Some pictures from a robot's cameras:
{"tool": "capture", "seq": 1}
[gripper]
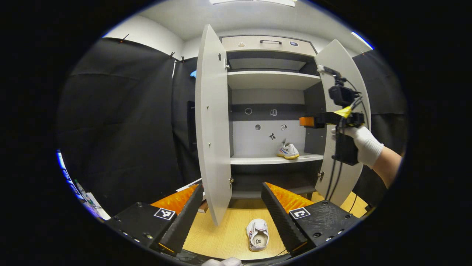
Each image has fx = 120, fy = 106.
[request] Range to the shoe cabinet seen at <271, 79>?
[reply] 51.4 centimetres
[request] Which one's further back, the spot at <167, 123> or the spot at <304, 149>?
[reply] The spot at <167, 123>
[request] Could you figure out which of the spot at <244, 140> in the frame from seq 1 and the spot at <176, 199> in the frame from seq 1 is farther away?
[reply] The spot at <244, 140> in the frame from seq 1
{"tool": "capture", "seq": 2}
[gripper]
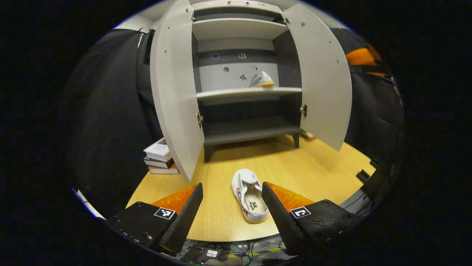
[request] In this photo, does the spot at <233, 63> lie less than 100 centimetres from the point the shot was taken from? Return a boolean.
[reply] True
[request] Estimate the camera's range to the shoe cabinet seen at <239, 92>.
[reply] 41.1 centimetres
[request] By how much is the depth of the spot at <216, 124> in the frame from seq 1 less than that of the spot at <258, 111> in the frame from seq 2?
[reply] 37.2 centimetres
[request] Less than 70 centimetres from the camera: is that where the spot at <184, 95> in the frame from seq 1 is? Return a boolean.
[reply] False
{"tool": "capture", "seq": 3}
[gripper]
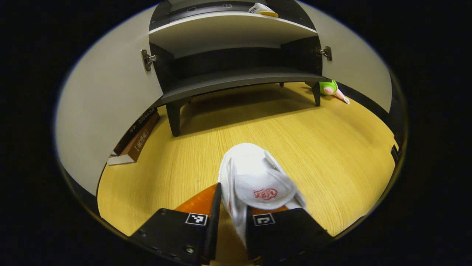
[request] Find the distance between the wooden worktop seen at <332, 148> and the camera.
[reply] 18.7 centimetres
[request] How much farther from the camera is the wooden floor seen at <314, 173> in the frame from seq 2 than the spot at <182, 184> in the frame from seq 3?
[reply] 17.8 centimetres
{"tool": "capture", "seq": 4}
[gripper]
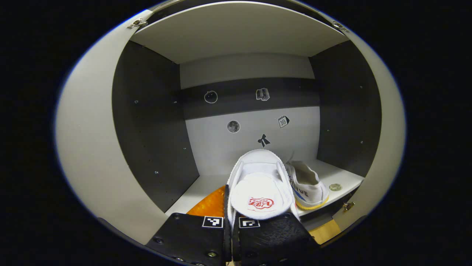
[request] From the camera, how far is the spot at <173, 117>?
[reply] 29.2 centimetres
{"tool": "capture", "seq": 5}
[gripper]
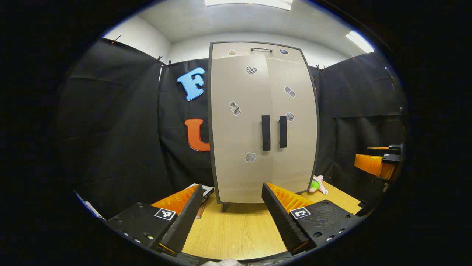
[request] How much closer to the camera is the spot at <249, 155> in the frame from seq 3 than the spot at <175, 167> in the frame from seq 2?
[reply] 26.7 centimetres
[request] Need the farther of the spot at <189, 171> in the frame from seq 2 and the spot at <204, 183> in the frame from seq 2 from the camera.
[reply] The spot at <204, 183> in the frame from seq 2
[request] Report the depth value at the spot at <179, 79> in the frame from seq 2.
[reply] 24.4 centimetres
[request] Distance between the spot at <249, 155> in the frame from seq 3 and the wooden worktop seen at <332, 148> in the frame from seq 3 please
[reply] 18.4 centimetres
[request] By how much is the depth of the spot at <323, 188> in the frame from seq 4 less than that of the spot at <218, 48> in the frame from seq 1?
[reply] 19.0 centimetres
